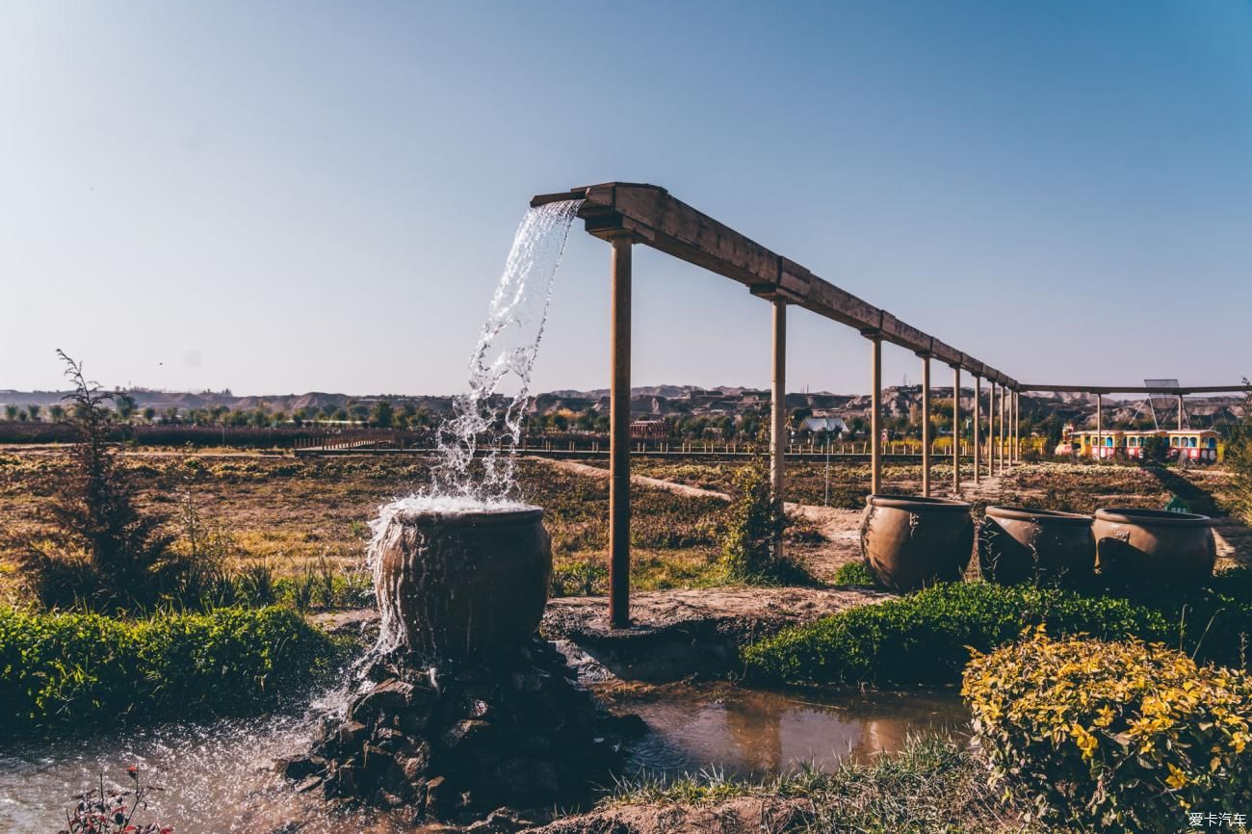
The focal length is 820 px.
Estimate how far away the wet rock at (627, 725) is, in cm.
491.4
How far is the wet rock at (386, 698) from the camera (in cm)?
445.7
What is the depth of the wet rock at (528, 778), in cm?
409.0
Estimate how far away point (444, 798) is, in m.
3.982
